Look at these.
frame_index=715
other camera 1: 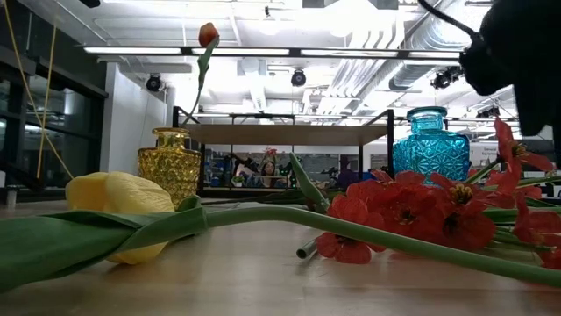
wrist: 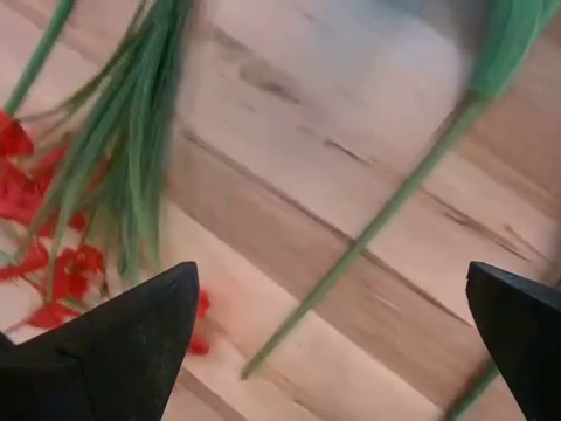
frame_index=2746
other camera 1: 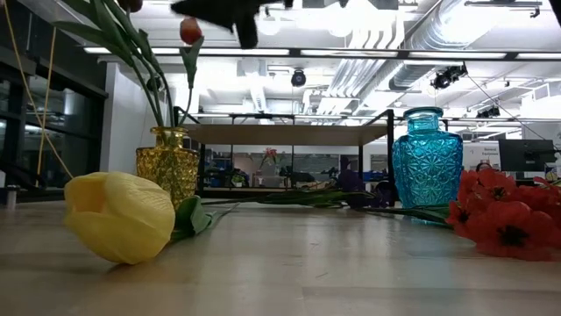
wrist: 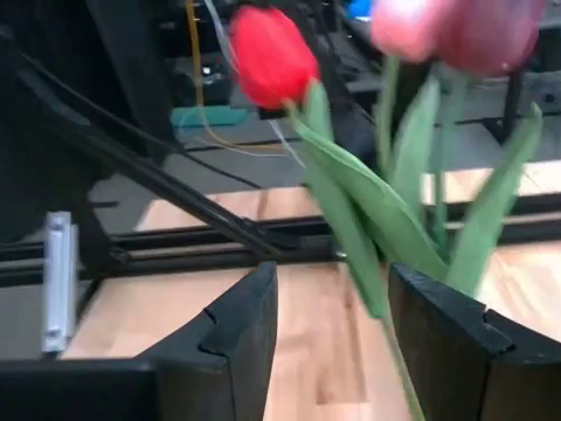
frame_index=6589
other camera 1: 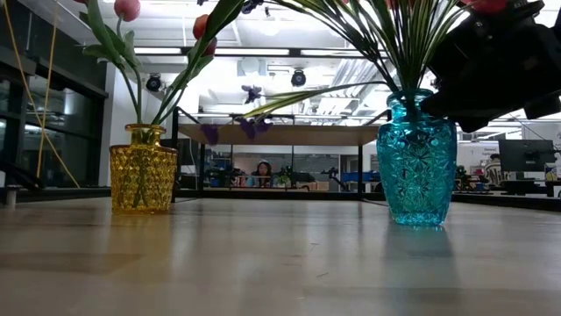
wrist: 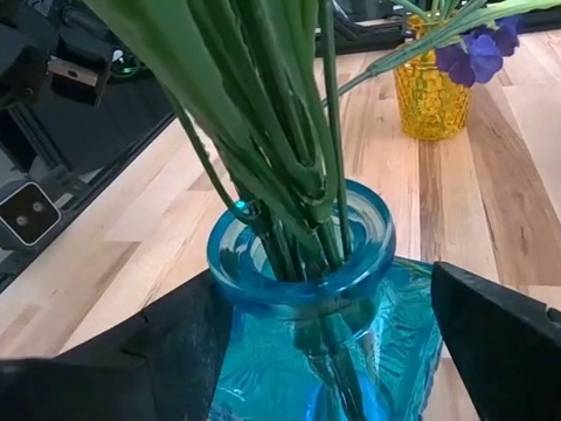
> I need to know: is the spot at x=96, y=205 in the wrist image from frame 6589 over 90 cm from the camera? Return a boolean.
false
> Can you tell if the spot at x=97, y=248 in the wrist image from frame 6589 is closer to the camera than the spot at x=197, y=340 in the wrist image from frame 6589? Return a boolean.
false
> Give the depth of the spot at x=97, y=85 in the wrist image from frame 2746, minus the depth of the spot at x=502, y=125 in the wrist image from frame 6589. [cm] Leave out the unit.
212.8
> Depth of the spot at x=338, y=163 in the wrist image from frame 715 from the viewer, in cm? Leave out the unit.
16.5
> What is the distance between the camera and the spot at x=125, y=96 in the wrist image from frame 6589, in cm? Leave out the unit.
237.0
